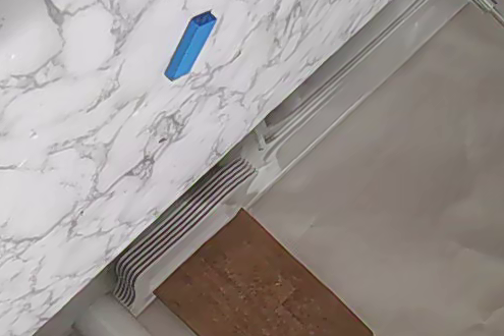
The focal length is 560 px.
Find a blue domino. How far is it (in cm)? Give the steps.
Pixel: (202, 23)
Edges: (173, 80), (207, 12)
Span in the image = √((207 − 173)² + (80 − 12)²) = 76 px
Actual span ≈ 4.7 cm
Distance from the camera = focal length × actual span ÷ span in the image = 560 × 4.7 ÷ 76 = 34.6 cm
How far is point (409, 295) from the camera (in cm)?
76.7
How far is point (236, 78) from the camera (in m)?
0.464
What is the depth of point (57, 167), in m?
0.319
